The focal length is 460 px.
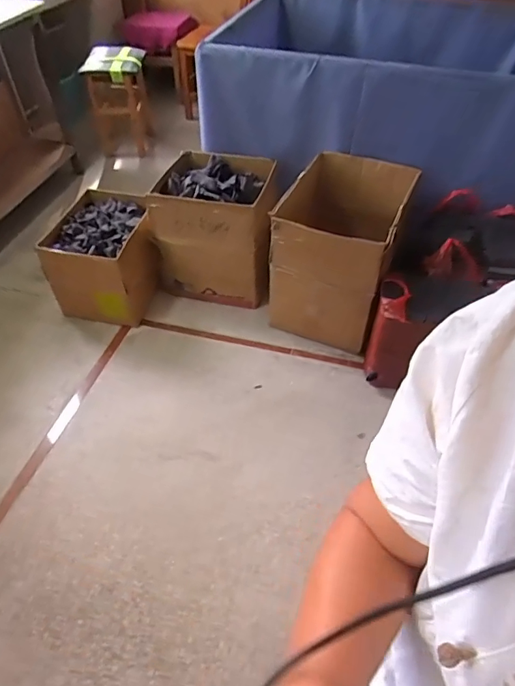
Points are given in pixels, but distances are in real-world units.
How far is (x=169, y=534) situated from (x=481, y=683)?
1.138 m

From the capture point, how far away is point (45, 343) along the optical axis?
1771 millimetres

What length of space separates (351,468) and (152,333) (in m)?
0.883

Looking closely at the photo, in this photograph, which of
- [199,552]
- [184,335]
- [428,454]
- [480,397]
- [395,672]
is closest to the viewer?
[480,397]

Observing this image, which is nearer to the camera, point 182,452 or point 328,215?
point 182,452

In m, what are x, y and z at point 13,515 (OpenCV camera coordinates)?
(-0.699, 0.493, 1.324)

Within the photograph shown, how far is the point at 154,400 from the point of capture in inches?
60.82

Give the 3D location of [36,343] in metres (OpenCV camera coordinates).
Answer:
(-0.848, 0.004, 1.778)

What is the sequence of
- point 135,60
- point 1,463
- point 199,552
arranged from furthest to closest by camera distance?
point 135,60, point 1,463, point 199,552

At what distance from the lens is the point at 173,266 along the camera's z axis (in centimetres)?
177.2

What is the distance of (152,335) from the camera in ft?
5.784

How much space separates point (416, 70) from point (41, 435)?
63.89 inches

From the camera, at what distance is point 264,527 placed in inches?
50.47

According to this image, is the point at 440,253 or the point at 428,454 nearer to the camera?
the point at 428,454

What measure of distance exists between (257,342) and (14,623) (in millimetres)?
1112

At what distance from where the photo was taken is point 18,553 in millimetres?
1231

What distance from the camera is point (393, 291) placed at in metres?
1.369

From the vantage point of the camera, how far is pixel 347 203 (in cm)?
163.1

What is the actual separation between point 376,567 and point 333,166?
1472 millimetres

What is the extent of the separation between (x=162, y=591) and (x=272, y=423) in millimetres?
570

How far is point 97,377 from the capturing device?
161.1cm

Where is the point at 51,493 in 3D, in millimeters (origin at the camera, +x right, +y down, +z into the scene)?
(-598, 437, 1346)

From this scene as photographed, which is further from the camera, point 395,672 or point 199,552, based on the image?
point 199,552
